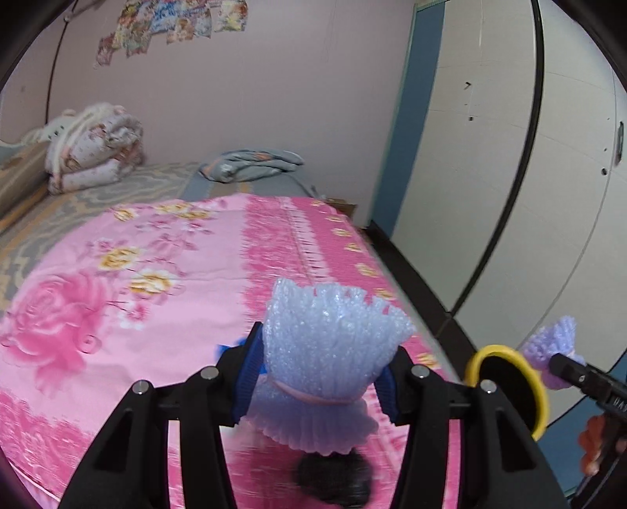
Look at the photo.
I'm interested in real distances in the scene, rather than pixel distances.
A straight line from point [234, 117] to point [360, 118] would be 879 millimetres long.
Point [482, 286] lies at roughly 871 millimetres from the camera.
As the crow flies, point [508, 303] to the bed @ [165, 274] is 1122 millimetres.
Of point [234, 117] and the bed @ [165, 274], the lower depth value goes to the bed @ [165, 274].
The distance of point [482, 286] from point [182, 190] is about 1404 millimetres.
Of point [508, 303] and point [135, 250], the more remote from the camera is point [508, 303].
Point [182, 190] is at a depth of 933 millimetres.
A straight line from point [386, 291] to point [135, 250] would be 569 millimetres long.
